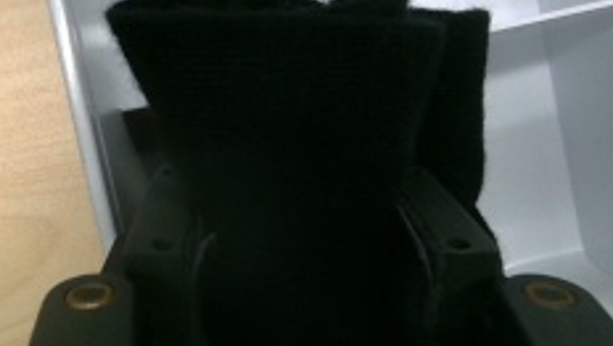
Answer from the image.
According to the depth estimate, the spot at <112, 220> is 7.8 cm from the camera.
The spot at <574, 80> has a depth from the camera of 17.0 cm.
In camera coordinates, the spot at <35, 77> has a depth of 15.9 cm.
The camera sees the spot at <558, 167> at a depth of 18.3 cm.
